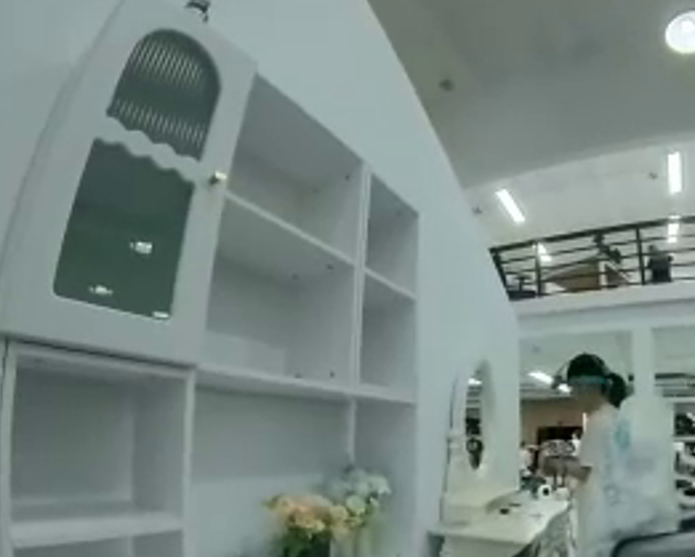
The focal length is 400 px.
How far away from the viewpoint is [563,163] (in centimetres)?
540.7

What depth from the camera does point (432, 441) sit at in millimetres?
1675

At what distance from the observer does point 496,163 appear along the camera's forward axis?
5.734 metres

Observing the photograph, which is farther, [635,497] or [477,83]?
[477,83]

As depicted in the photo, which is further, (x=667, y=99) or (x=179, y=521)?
(x=667, y=99)

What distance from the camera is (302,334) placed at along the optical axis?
1106 millimetres

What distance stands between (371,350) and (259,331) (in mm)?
384

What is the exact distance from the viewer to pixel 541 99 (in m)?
5.125

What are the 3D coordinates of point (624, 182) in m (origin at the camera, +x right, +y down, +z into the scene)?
(4.082, -1.695, 5.377)

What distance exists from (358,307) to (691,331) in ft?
16.023

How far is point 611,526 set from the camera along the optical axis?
0.117m

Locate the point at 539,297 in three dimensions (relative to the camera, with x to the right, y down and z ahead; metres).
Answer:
(2.368, 0.153, 4.690)

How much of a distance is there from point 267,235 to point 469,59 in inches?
211.16

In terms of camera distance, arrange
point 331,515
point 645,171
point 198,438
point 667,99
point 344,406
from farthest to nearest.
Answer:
point 645,171 → point 667,99 → point 344,406 → point 198,438 → point 331,515

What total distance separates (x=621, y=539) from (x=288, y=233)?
2.830ft

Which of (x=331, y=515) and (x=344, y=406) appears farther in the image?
(x=344, y=406)

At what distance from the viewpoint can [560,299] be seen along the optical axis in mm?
4489

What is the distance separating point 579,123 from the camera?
5.052 m

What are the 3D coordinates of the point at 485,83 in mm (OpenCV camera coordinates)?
(1764, -2746, 5322)

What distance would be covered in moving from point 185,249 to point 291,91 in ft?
1.704

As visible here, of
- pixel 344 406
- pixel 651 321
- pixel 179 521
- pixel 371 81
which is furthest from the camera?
pixel 651 321

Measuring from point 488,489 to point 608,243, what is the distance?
423.9cm

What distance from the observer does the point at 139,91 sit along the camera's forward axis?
2.223ft
